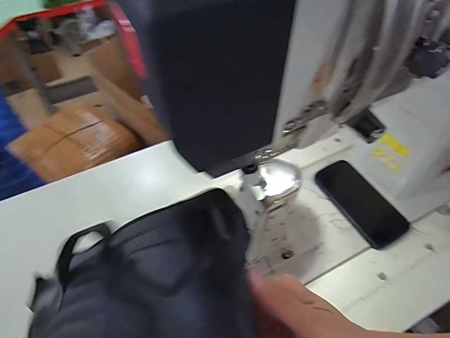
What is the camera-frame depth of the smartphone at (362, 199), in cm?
53.6
